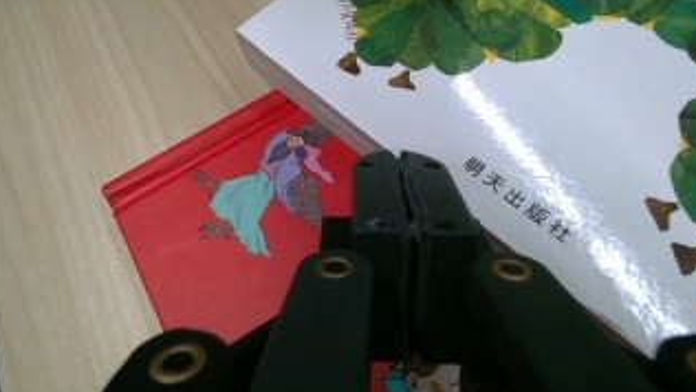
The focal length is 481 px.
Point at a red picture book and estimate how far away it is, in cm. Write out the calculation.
Location: (201, 243)
Edge pixels: (142, 276), (356, 158)
Size in the image = √((356 − 142)² + (276 − 158)²) = 244 px
True size ≈ 5.9 cm
Depth = focal length × true size / size in the image = 481 × 5.9 / 244 = 11.6 cm
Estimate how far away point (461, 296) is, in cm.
6.6
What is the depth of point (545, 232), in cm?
9.5
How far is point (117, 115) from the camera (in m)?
0.148
